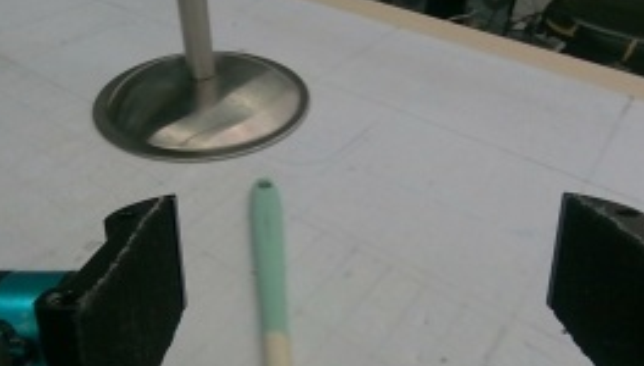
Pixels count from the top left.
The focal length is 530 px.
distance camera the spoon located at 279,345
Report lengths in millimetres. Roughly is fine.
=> It's about 219mm away.
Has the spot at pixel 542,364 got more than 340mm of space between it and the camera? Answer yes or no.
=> No.
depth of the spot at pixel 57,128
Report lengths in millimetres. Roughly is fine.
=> About 341mm.
